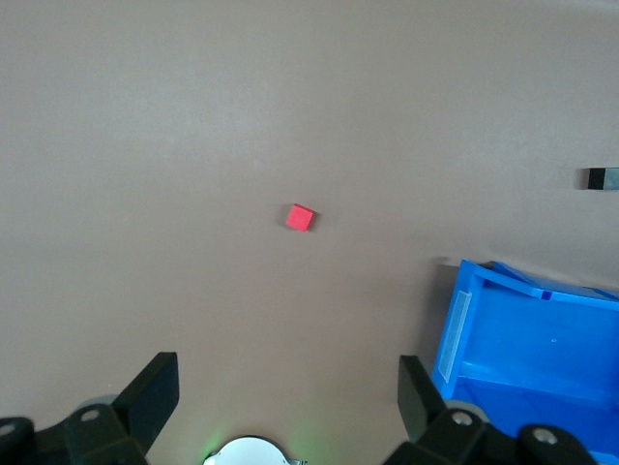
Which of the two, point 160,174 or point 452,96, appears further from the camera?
point 160,174

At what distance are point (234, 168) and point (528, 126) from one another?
0.49 meters

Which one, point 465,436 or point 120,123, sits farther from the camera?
point 120,123

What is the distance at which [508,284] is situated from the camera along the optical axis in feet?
1.76

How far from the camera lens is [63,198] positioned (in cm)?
66.5

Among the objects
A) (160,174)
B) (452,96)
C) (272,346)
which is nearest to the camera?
(452,96)

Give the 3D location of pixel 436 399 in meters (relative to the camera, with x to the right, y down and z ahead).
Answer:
(0.039, 0.051, 0.117)

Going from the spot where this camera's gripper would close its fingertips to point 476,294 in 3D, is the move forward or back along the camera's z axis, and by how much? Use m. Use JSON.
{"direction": "forward", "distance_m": 0.423}

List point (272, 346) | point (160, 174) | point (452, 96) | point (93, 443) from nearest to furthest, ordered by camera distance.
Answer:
point (93, 443) < point (452, 96) < point (160, 174) < point (272, 346)

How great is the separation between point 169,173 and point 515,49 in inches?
23.81

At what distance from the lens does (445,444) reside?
94 mm

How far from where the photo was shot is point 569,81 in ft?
1.95

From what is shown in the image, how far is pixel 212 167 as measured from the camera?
25.37 inches

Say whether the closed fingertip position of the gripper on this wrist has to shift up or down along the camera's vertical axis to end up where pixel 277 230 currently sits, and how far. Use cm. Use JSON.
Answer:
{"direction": "up", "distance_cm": 7.4}

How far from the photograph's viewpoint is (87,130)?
25.34 inches

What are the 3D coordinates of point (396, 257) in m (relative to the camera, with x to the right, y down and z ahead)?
(0.146, 0.036, 0.655)

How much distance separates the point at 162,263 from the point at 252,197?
20.5 centimetres

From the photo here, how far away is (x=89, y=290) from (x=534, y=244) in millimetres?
802

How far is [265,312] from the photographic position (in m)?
0.68

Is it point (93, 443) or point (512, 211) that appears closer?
point (93, 443)

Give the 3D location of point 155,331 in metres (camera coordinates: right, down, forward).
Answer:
(-0.295, 0.178, 0.699)

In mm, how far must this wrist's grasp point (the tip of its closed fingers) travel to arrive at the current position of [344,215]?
498

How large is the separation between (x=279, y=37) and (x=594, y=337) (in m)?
0.75

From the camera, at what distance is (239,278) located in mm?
675

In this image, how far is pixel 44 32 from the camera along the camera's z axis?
0.62m

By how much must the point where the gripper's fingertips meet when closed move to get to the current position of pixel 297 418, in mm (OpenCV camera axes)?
(-19, 287, 551)

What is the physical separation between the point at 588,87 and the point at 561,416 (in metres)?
0.54
